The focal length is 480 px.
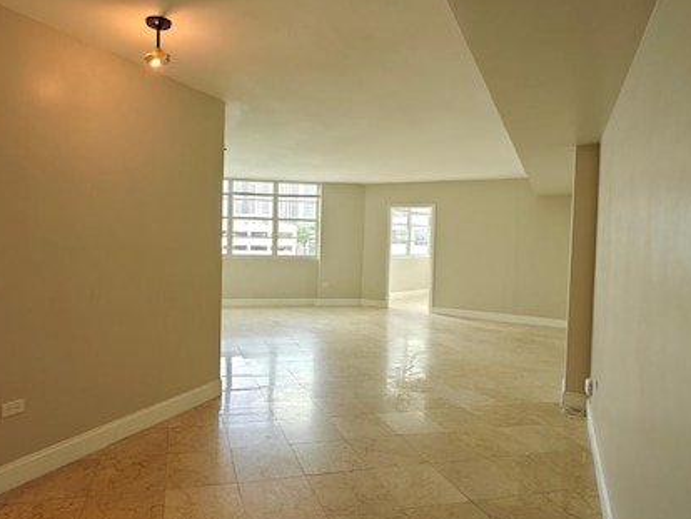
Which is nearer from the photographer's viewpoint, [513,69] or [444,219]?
[513,69]

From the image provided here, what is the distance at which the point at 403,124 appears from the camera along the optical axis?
15.7 feet

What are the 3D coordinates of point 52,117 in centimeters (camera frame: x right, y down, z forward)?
(-168, -81, 252)

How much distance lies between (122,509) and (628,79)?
10.8 feet

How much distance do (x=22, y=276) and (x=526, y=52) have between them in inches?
109

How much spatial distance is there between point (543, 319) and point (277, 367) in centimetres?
533

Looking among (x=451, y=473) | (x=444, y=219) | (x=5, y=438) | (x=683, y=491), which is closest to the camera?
(x=683, y=491)

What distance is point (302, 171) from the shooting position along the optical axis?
8063mm

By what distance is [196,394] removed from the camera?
3804mm

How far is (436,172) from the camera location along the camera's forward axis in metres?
8.25

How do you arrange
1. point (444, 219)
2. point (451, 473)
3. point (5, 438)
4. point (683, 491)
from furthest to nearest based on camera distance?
point (444, 219) > point (451, 473) > point (5, 438) > point (683, 491)

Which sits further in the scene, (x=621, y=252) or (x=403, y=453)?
(x=403, y=453)

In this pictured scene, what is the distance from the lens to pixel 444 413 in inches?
161

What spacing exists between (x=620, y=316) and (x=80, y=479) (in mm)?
2959

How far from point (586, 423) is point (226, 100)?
3.85m

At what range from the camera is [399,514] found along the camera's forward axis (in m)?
2.50

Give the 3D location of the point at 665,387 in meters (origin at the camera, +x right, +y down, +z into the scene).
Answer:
(0.91, 0.37, 1.58)

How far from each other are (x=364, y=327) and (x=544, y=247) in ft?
11.0

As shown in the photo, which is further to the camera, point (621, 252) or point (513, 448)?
point (513, 448)

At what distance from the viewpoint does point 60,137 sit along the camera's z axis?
2578 mm

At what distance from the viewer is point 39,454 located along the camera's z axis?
253cm

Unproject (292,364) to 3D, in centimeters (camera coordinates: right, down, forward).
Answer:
(-61, 116, 531)

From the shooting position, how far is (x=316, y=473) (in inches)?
113
